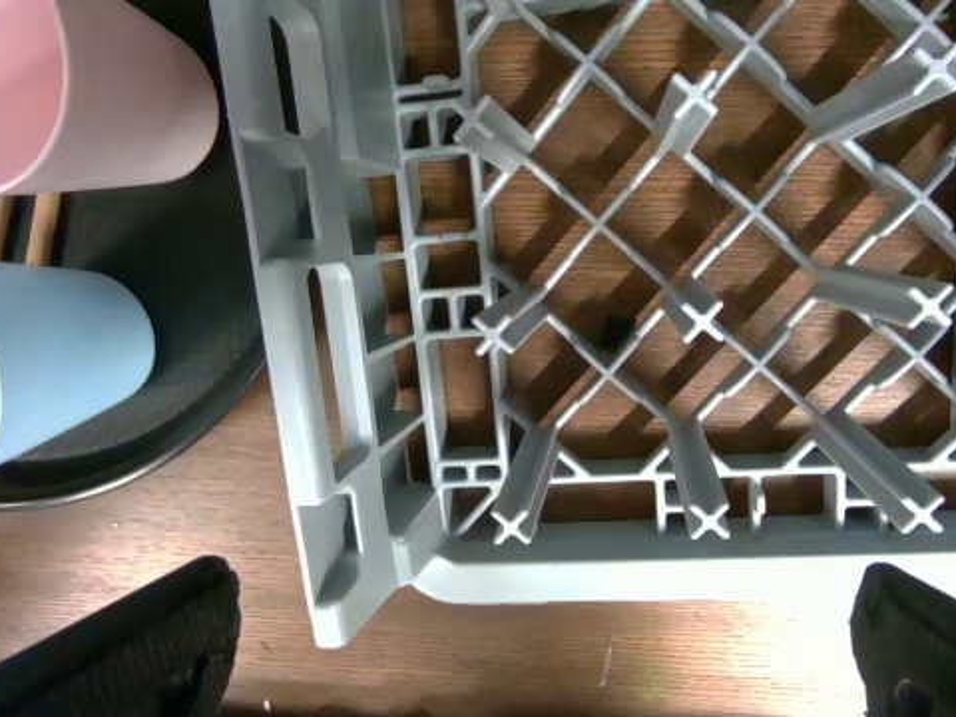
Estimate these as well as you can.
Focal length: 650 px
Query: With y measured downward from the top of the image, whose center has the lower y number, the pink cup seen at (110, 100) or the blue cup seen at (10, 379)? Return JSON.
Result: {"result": "the pink cup"}
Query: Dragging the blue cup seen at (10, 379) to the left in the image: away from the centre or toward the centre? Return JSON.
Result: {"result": "away from the centre"}
